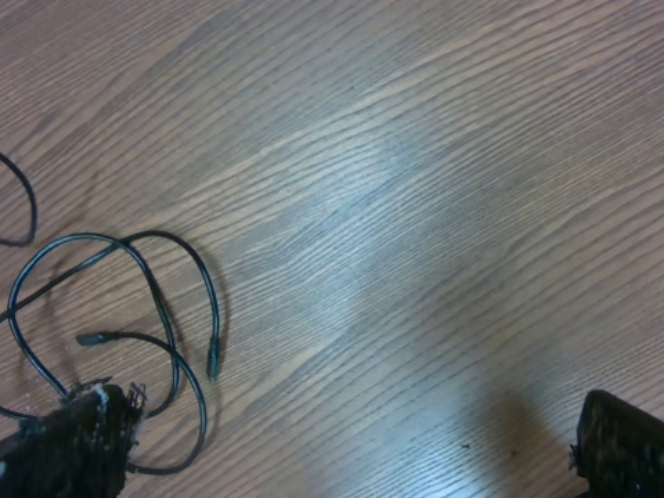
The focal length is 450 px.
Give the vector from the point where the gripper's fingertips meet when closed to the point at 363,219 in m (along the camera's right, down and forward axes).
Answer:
(0.020, -0.059, 0.271)

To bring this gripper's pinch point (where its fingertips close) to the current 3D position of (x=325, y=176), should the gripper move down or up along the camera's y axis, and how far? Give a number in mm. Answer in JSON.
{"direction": "up", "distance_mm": 94}

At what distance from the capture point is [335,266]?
0.369m

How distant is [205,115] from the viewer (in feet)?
1.256

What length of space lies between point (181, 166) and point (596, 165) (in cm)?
33.9

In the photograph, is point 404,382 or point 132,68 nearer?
point 404,382

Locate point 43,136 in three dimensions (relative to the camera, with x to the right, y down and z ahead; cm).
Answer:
(-24.8, -9.7, 40.2)

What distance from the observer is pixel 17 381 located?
0.405 m

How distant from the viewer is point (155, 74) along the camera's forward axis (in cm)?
38.9

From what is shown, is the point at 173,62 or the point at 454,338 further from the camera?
the point at 173,62

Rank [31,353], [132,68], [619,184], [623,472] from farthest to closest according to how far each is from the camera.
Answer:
[132,68] → [31,353] → [619,184] → [623,472]

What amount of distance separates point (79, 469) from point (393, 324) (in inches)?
11.76

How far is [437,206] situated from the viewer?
358 mm

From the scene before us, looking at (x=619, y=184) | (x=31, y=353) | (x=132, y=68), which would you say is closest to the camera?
(x=619, y=184)

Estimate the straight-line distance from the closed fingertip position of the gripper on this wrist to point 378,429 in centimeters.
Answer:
29.5

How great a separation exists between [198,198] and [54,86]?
0.530 ft

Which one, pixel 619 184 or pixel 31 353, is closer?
pixel 619 184

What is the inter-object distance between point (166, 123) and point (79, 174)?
88 mm

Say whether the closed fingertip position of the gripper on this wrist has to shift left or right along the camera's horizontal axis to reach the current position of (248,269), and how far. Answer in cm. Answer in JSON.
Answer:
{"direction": "left", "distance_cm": 7.5}

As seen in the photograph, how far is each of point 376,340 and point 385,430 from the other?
2.91 inches

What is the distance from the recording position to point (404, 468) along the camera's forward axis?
1.190ft

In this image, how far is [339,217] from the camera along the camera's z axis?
36.8 cm

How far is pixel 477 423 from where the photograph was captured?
35.5cm

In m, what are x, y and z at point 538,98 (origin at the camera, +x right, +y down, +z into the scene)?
(0.166, -0.120, 0.347)

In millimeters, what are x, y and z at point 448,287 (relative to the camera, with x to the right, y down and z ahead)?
(95, 31, 357)

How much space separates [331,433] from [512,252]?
0.209 meters

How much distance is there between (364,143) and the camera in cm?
36.5
